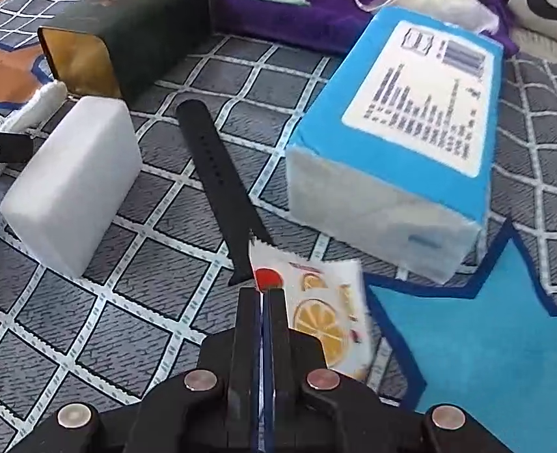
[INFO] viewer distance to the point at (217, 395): 7.8 centimeters
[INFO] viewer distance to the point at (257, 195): 21.5 centimeters
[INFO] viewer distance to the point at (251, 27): 29.6 centimeters
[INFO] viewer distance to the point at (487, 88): 18.6 centimeters
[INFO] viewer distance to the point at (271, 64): 28.2 centimeters
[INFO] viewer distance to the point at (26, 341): 16.3 centimeters
